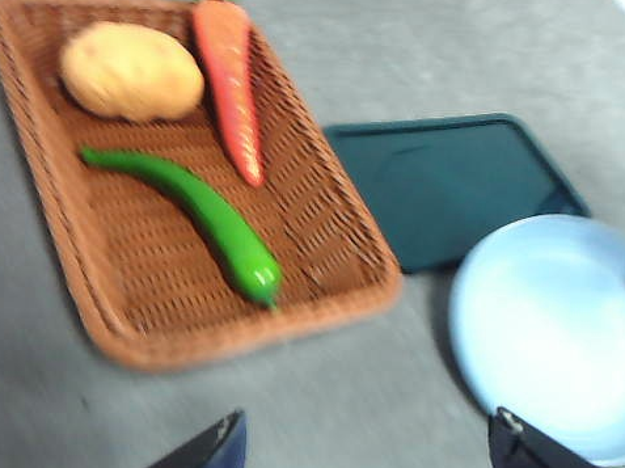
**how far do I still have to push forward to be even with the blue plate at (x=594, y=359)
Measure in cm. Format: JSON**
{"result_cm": 35.3}

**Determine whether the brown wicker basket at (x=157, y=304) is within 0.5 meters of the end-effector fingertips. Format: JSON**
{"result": true}

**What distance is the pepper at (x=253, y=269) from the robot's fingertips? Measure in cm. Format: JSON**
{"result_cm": 26.2}

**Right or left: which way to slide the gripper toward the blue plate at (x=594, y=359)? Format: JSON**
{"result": "right"}

